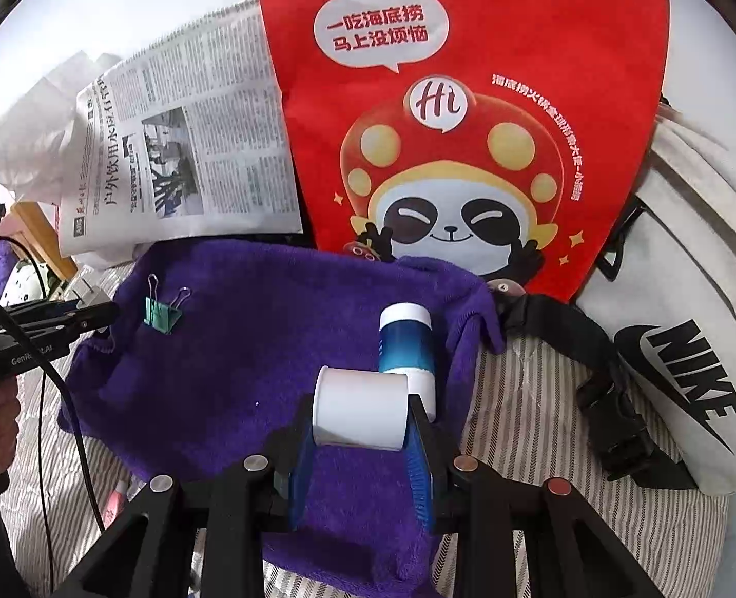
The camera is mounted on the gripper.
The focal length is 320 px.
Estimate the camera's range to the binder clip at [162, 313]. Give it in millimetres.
The depth is 247 mm.
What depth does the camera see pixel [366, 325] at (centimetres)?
About 23.8 cm.
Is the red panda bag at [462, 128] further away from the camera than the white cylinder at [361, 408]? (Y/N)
Y.
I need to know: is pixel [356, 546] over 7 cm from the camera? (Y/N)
Y.
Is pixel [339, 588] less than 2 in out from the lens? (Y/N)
N.
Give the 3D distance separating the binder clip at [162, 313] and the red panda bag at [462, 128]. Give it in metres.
Just about 0.282 m.
